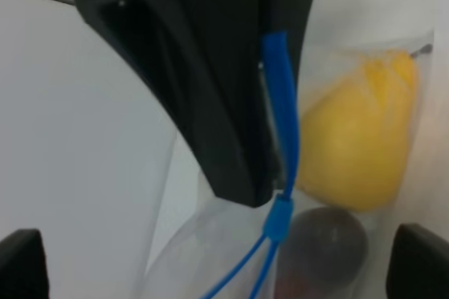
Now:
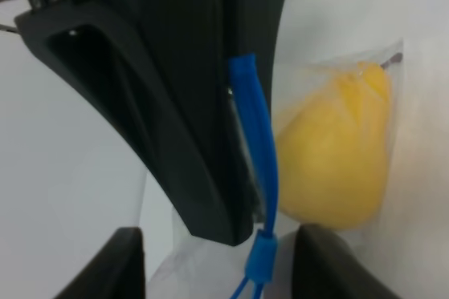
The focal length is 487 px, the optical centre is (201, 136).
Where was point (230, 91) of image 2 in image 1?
[260, 65]
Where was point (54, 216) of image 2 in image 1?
[83, 181]
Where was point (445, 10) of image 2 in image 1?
out of view
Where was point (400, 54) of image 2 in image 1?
[430, 46]
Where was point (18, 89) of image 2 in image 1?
[57, 57]
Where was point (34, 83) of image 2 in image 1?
[71, 53]
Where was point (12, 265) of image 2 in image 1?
[42, 224]
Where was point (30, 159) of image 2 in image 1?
[64, 125]
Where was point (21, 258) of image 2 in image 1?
[50, 218]
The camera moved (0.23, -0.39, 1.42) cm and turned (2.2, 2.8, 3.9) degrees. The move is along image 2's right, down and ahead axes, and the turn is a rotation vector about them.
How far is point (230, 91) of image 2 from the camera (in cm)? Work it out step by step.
In image 1: (260, 65)
Lens distortion: small
Without the rotation = (260, 65) rotated by (-2.2, -2.8, -3.9) degrees = (231, 81)
Shift in y = 81 - 91 = -10 px
Pixels from centre = 81 - 136 = -55 px
Depth = (focal length * move down - pixels from centre * move ahead) / shift = (487 * (-0.39) - (-55) * 1.42) / (-10) = (-189.93 - (-78.1)) / (-10) = -111.83 / (-10) = 11.2 cm
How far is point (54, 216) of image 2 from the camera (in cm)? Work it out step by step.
In image 1: (83, 181)
Lens distortion: small
Without the rotation = (83, 181) rotated by (-2.2, -2.8, -3.9) degrees = (61, 210)
Shift in x = 61 - 54 = 7 px, too small to triangulate
Estimated depth ≈ 47.2 cm
